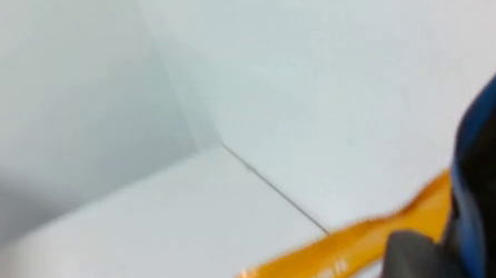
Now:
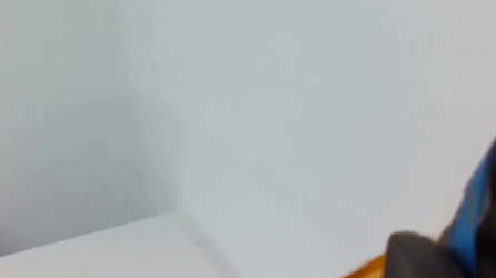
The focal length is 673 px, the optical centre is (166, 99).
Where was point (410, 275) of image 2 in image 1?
on the gripper
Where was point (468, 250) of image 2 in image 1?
on the gripper
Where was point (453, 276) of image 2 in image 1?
on the gripper
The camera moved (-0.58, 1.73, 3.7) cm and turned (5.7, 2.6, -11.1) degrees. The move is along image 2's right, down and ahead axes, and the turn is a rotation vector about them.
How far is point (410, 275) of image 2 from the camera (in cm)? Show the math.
In image 1: it moves with the camera, so can't triangulate
Estimated depth ≈ 10.1 cm
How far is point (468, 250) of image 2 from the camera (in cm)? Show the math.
In image 1: it moves with the camera, so can't triangulate
Estimated depth ≈ 10.3 cm
